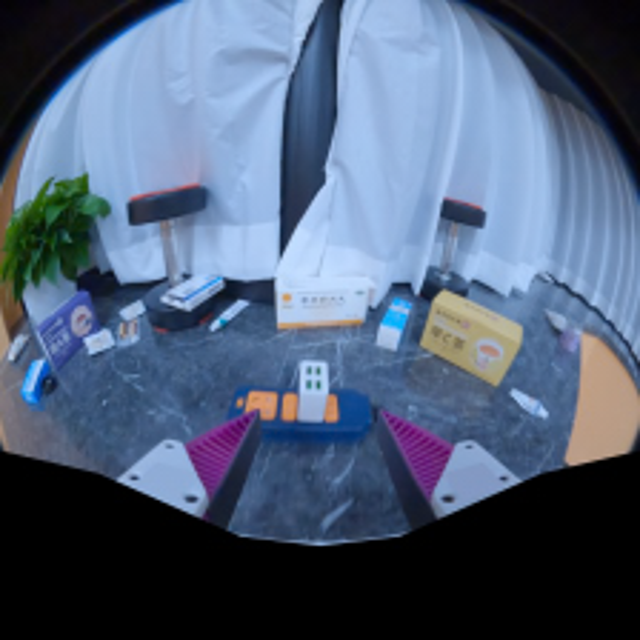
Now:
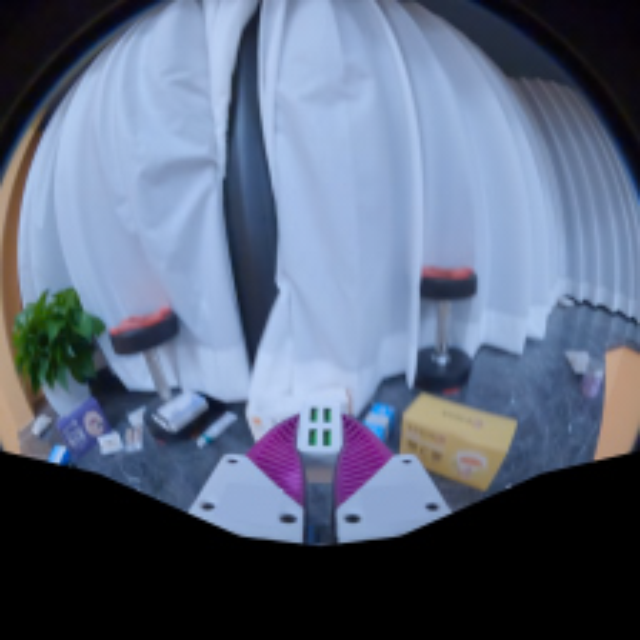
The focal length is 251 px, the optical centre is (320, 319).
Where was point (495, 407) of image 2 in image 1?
hidden
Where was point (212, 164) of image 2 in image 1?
[286, 61]
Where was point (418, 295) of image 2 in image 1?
[438, 217]
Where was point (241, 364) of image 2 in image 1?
[273, 241]
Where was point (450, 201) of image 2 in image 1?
[472, 150]
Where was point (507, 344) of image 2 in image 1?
[496, 285]
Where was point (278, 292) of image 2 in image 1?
[326, 177]
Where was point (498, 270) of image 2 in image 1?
[499, 219]
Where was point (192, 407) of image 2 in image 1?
[209, 285]
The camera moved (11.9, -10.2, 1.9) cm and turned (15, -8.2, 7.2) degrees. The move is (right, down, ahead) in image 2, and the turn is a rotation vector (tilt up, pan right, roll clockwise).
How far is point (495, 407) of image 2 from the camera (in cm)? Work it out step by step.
Match in image 1: hidden, so can't triangulate
Depth ≈ 40.9 cm
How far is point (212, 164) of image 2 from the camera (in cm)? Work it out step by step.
Match in image 1: (286, 61)
Lens distortion: too large to triangulate
Depth ≈ 34.4 cm
